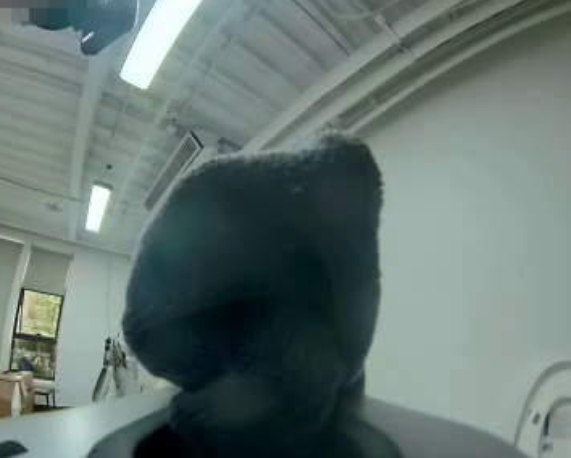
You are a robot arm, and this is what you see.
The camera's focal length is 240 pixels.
> Distance, the spot at pixel (78, 91) to the spot at pixel (29, 273)? Answer in m.
3.13 m
> Report the point-to-point distance between the spot at pixel (102, 168) and the spot at pixel (34, 286). Answer in m.
2.45 m
> From the camera's point of view, which is nearer: the spot at pixel (425, 366) or the spot at pixel (102, 168)?
the spot at pixel (425, 366)
> closest to cam between the spot at pixel (78, 91) and the spot at pixel (57, 368)?
the spot at pixel (78, 91)
> How far are the spot at pixel (57, 368) and the spot at pixel (86, 357) from each other? Answer in m.
0.47 m
